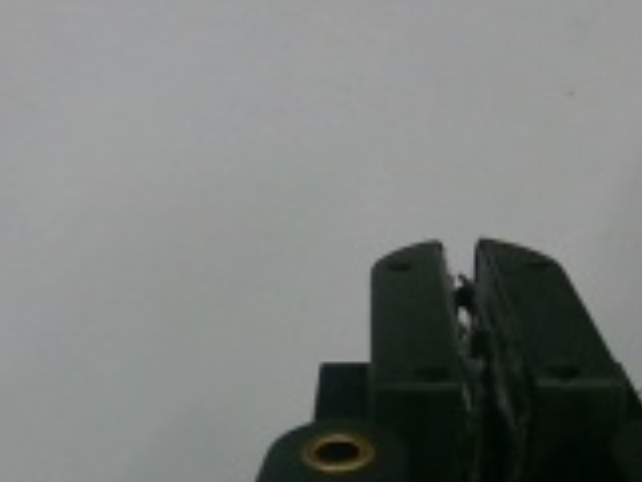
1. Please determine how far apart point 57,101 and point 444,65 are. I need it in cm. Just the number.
13.4
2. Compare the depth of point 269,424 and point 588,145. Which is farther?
point 588,145
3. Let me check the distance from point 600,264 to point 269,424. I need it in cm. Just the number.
11.9
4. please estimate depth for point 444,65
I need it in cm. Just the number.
32.1
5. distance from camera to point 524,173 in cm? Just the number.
29.0
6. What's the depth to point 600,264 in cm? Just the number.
26.6
